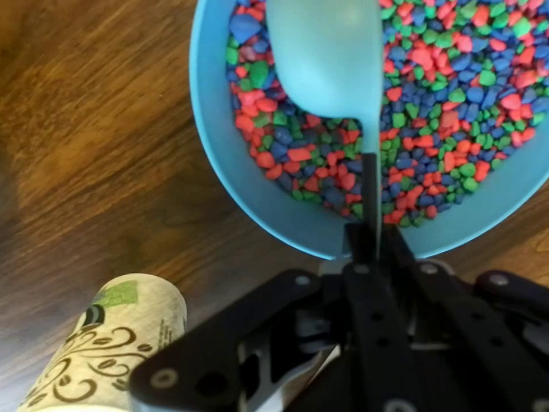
the spot at pixel (396, 291) distance from lens:
136 mm.
far object the spot at pixel (20, 77) vs the spot at pixel (219, 220):
The spot at pixel (219, 220).
distance camera to the spot at pixel (389, 274):
143 mm.
